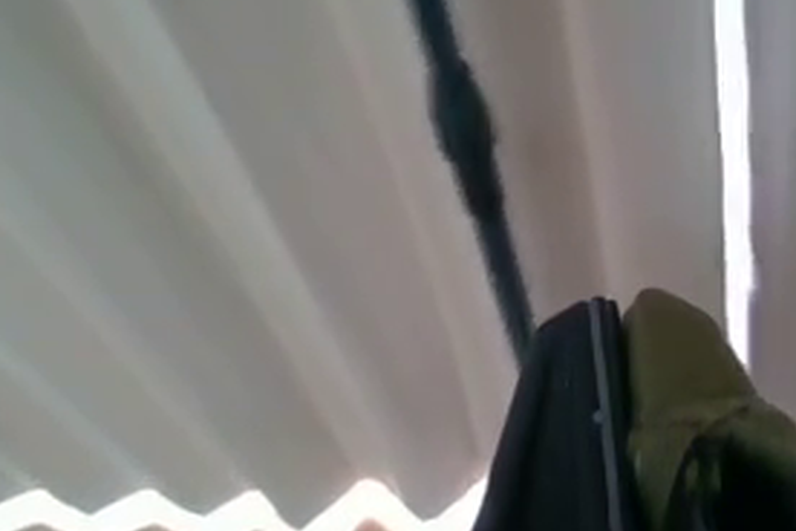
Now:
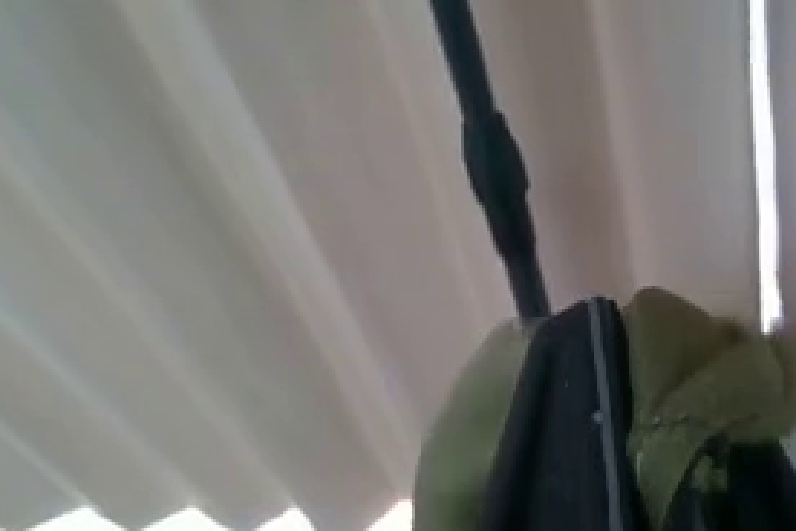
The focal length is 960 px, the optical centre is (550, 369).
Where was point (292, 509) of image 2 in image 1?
[251, 490]
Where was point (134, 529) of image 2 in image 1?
[88, 511]
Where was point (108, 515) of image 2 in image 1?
[61, 496]
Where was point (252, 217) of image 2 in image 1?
[202, 183]
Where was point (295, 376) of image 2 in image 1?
[253, 348]
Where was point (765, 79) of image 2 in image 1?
[737, 29]
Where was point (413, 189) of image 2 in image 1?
[372, 150]
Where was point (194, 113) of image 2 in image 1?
[137, 74]
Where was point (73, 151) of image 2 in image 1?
[8, 116]
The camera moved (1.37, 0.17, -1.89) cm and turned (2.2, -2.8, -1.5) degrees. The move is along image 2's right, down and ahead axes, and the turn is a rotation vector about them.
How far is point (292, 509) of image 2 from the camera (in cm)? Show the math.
Match in image 1: (251, 490)
Lens distortion: small
Without the rotation = (251, 490) rotated by (-2.2, 2.8, 1.5) degrees = (297, 518)
Shift in y = 518 - 509 = 9 px, too small to triangulate
Depth by eye ≈ 131.2 cm
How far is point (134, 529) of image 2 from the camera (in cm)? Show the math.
Match in image 1: (88, 511)
Lens distortion: small
Without the rotation = (88, 511) rotated by (-2.2, 2.8, 1.5) degrees = (138, 534)
Shift in y = 534 - 529 = 5 px, too small to triangulate
Depth by eye ≈ 141.9 cm
